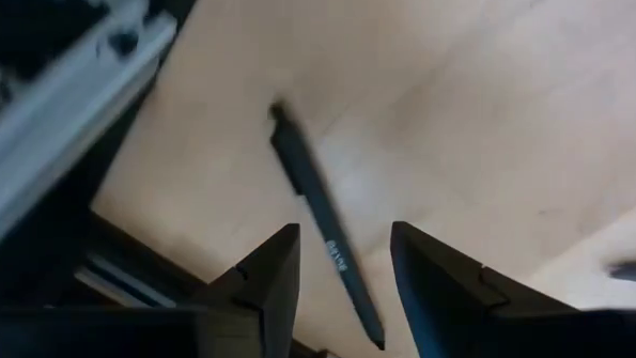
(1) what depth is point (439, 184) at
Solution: Depth: 14.9 cm.
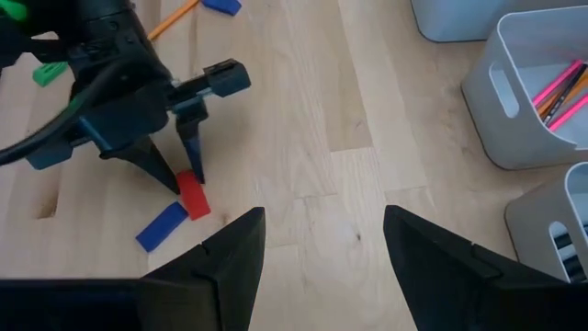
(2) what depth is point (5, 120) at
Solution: Depth: 32.9 cm.
